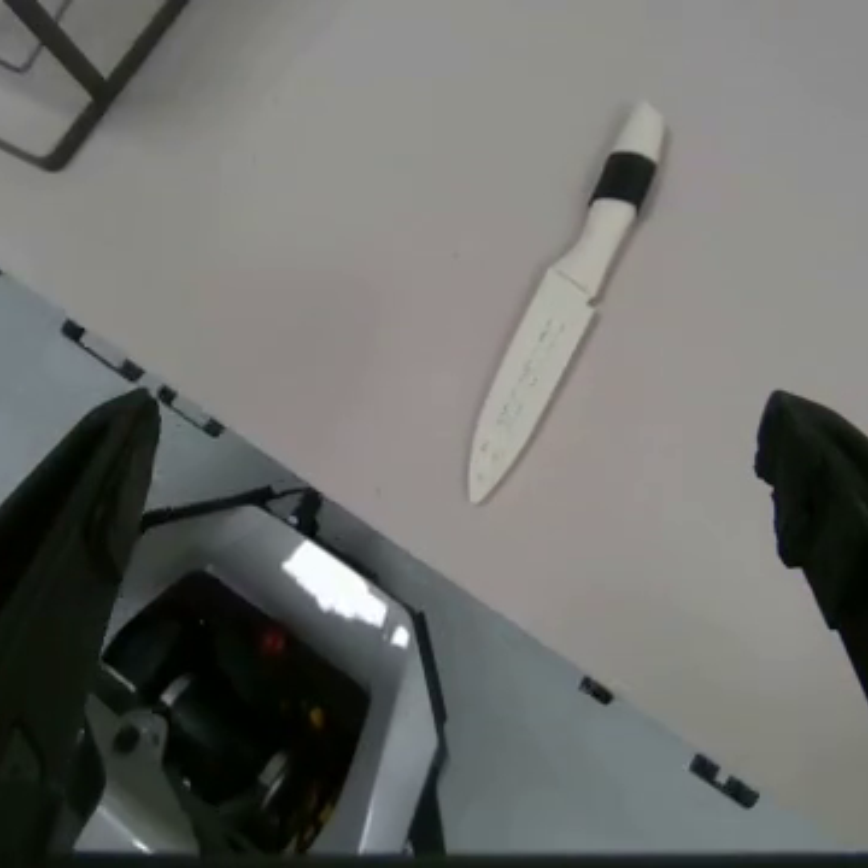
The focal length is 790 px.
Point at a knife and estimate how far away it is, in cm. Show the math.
Pixel: (548, 336)
Edges: (469, 495), (658, 115)
Apparent size = sqrt((658 - 469)^2 + (495 - 115)^2) = 424 px
Physical size: about 18.2 cm
Distance from the camera = focal length * physical size / apparent size = 790 * 18.2 / 424 = 33.9 cm
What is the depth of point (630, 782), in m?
0.948
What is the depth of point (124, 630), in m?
0.959
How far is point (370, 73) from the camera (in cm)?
36.5
